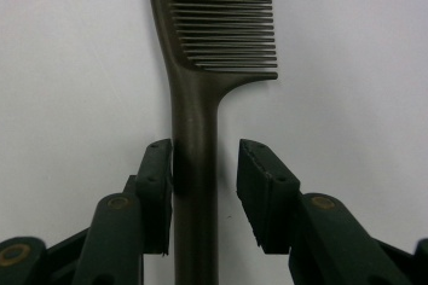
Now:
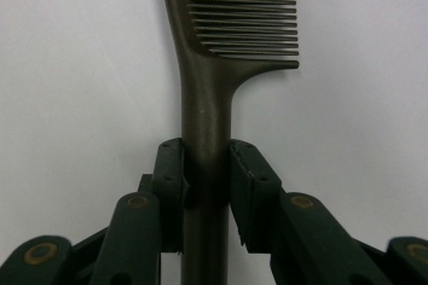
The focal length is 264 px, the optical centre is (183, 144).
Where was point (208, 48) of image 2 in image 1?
[194, 63]
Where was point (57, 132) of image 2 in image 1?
[56, 137]
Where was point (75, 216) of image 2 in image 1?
[72, 217]
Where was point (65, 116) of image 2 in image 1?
[64, 123]
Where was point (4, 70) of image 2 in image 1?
[8, 81]
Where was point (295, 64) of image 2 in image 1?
[274, 75]
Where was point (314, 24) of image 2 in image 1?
[292, 39]
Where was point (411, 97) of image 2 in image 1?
[383, 104]
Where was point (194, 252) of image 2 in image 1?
[183, 250]
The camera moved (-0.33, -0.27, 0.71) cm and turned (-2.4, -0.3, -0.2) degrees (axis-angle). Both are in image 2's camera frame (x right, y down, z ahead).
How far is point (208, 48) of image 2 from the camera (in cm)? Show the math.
Same point in image 1: (194, 63)
Lens distortion: small
Without the rotation = (194, 63) rotated by (2.4, 0.3, 0.2) degrees = (196, 51)
Parallax in x = 196 - 208 = -12 px
Pixels from centre = 196 - 183 = 13 px
Depth = (focal length * move right - pixels from centre * move ahead) / parallax = (264 * (-0.33) - 13 * 0.71) / (-12) = (-87.12 - 9.23) / (-12) = -96.35 / (-12) = 8.0 cm
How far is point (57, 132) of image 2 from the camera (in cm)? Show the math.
Same point in image 1: (56, 137)
Lens distortion: small
Without the rotation = (56, 137) rotated by (2.4, 0.3, 0.2) degrees = (57, 126)
Parallax in y = 126 - 132 = -6 px, too small to triangulate
Depth ~ 11.0 cm
